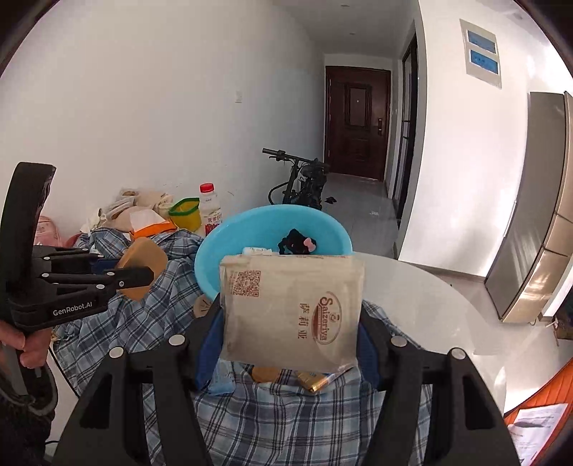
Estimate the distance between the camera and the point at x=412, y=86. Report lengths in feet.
5.3ft

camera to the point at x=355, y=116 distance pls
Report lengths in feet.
11.2ft

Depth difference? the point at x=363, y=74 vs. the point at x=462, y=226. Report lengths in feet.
5.4ft

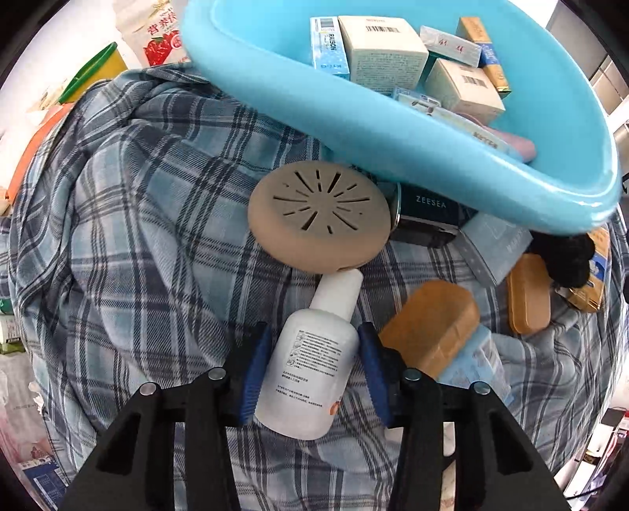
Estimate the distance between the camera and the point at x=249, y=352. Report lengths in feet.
0.3ft

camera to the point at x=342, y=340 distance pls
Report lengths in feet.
0.3ft

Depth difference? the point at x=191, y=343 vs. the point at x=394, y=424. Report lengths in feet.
0.2ft

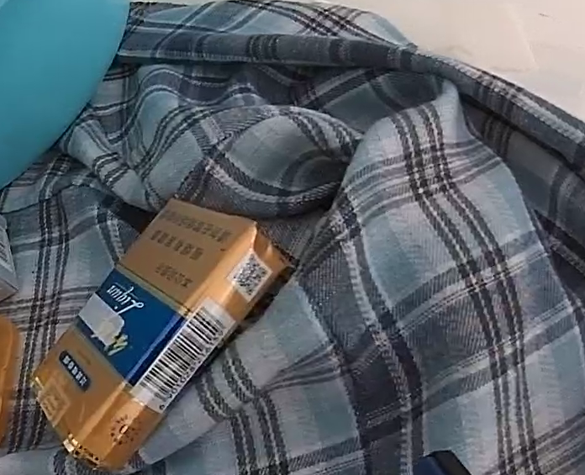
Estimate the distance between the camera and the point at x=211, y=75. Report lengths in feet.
0.8ft

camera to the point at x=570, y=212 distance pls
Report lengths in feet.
0.6ft

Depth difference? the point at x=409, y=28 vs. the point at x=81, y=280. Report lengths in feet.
0.2ft

